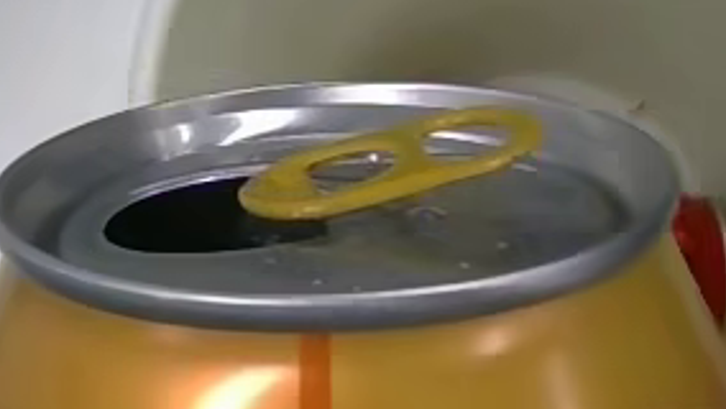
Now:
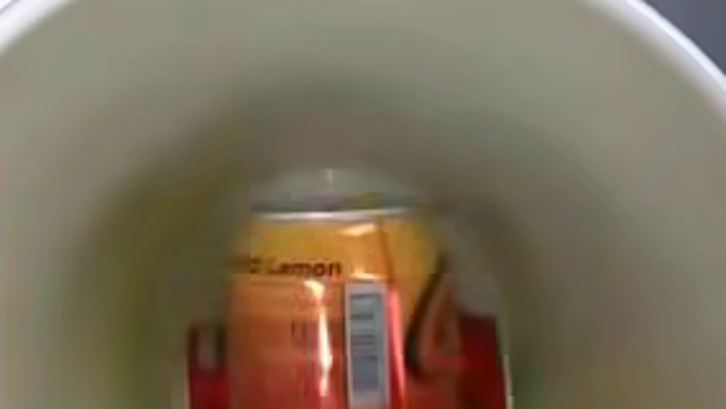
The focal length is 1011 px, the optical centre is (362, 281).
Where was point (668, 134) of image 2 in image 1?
out of view
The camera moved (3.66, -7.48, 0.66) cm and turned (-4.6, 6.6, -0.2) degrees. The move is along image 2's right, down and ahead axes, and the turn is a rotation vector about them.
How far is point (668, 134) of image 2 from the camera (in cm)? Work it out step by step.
Same point in image 1: out of view, so can't triangulate
Depth by eye ≈ 22.6 cm
